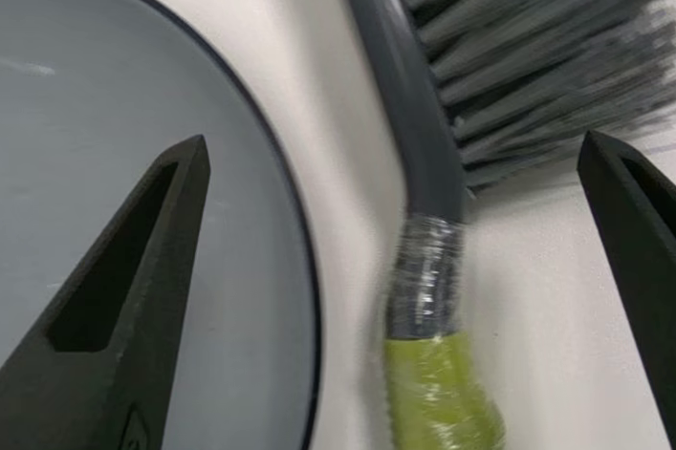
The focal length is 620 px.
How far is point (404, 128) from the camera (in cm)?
15.9
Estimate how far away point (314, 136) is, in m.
0.193
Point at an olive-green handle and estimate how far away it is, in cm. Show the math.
Location: (445, 416)
Edge pixels: (392, 429), (499, 416)
Size in pixels = √((499 - 392)² + (429 - 416)²) = 108 px
Real size ≈ 2.7 cm
Depth = focal length · real size / size in pixels = 620 · 2.7 / 108 = 15.5 cm
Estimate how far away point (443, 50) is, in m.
0.160
